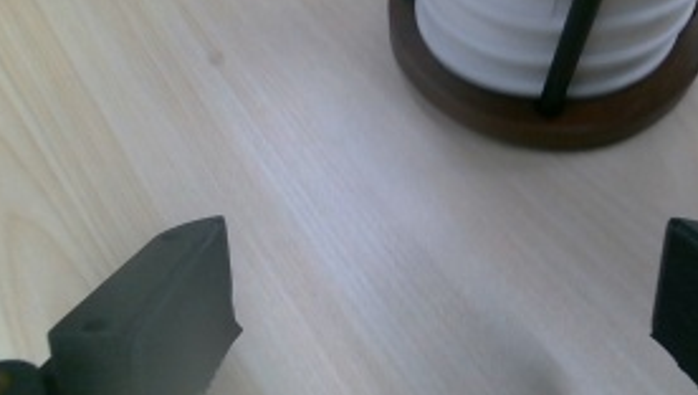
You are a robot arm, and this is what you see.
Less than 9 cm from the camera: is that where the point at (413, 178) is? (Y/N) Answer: N
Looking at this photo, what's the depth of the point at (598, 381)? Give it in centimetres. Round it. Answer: 14 cm
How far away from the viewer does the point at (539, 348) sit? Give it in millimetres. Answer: 141 mm
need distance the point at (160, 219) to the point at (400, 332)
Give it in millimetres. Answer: 81 mm
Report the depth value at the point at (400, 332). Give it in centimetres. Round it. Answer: 15 cm
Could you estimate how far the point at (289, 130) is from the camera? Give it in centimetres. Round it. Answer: 18 cm
